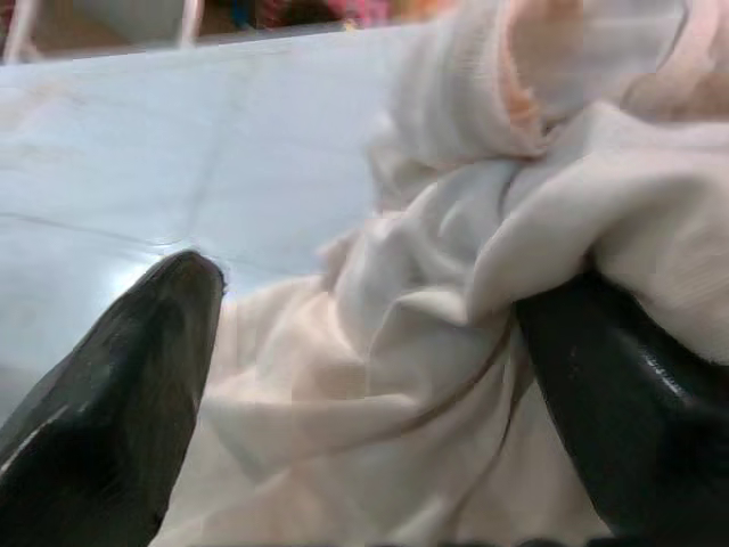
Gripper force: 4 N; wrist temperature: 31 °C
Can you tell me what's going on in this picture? A gripper with two dark fingers is at a bunched-up pale fabric on a shiny, light-coloured surface, with some blurry colourful things in the background.
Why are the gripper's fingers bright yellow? They aren't yellow; the gripper's fingers are black.
Less than 10 cm between the lens and the point at (x=590, y=23)? Answer in JSON. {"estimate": true}
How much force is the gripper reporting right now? The gripper is reporting a force of 4 N.
Which is closest to the camera between the point at (x=342, y=298) and the white cloth at (x=456, y=228)? Answer in JSON. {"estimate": "white cloth at (x=456, y=228)"}
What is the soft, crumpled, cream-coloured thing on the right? It's a piece of cloth, possibly a garment.
